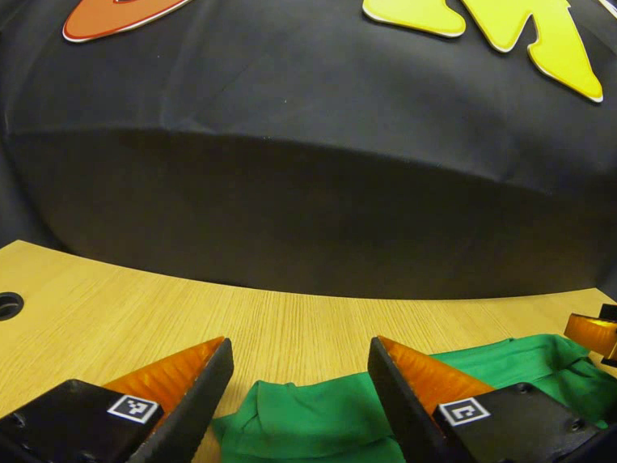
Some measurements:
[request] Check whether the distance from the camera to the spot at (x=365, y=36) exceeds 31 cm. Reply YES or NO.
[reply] NO.
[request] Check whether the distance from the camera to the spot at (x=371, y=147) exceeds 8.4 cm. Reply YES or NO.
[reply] YES.
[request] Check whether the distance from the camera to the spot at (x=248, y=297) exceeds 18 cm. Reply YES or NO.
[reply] YES.
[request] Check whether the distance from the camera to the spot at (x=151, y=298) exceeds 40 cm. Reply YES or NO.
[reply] NO.
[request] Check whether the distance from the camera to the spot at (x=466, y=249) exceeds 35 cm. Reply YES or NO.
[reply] NO.
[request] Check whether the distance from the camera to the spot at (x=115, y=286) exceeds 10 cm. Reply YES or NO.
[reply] YES.
